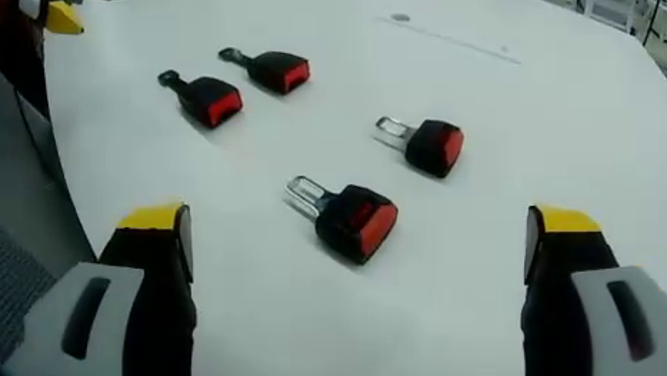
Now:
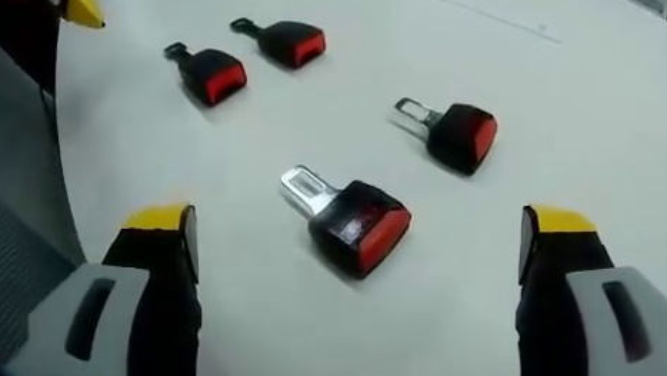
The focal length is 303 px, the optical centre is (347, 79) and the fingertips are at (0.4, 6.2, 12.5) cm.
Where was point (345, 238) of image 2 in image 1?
[347, 229]
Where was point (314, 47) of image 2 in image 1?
[300, 75]
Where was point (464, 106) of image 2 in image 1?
[435, 121]
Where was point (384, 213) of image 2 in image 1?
[377, 208]
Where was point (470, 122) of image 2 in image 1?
[440, 134]
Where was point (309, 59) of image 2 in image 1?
[296, 85]
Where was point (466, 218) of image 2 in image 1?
[443, 212]
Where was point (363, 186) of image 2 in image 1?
[356, 189]
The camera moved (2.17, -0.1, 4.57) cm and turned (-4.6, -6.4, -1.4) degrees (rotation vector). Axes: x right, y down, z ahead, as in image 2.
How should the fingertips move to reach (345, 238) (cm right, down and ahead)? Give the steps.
In image 1: (347, 229)
Lens distortion: noticeable, but triangulation still works here
Corrected for the turn = (347, 229) rotated by (4.6, 6.4, 1.4) degrees = (377, 201)
Disparity in y = 201 - 238 = -37 px
Pixels from centre = 201 - 79 = 122 px
Depth = (focal length * move down - pixels from centre * move ahead) / disparity = (303 * (-0.1) - 122 * 4.57) / (-37) = (-30.3 - 557.54) / (-37) = -587.84 / (-37) = 15.9 cm
Right of the camera: about -0.1 cm
Down from the camera: about 9.3 cm
From the fingertips = (right, down, depth) - fingertips = (-0.1, 9.3, 15.9) - (0.4, 6.2, 12.5) = (-0.5, 3.1, 3.4) cm
Between the fingers? no
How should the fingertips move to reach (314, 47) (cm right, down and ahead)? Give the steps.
In image 1: (300, 75)
Lens distortion: small
Corrected for the turn = (300, 75) rotated by (4.6, 6.4, 1.4) degrees = (335, 50)
Disparity in x = 335 - 314 = 21 px
Pixels from centre = 335 - 347 = -12 px
Depth = (focal length * move right - pixels from centre * move ahead) / disparity = (303 * 2.17 - (-12) * 4.57) / 21 = (657.51 - (-54.84)) / 21 = 712.35 / 21 = 33.9 cm
Right of the camera = (x - centre x) * depth / focal length = (314 - 347) * 33.9 / 303 = -3.7 cm
Down from the camera = (y - centre y) * depth / focal length = (47 - 79) * 33.9 / 303 = -3.6 cm
From the fingertips = (right, down, depth) - fingertips = (-3.7, -3.6, 33.9) - (0.4, 6.2, 12.5) = (-4.1, -9.8, 21.4) cm
Between the fingers? no
